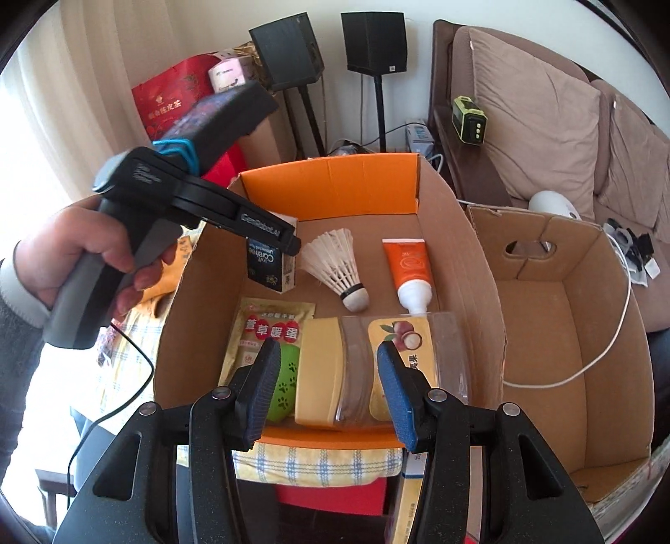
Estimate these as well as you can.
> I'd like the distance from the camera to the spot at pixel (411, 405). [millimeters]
71 mm
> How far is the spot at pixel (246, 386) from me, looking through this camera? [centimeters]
8.0 cm
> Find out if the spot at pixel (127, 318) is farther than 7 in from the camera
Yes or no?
yes
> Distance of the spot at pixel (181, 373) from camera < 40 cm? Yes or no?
yes
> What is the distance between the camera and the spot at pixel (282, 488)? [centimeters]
24.7 cm
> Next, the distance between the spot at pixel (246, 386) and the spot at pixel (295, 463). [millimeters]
167 mm
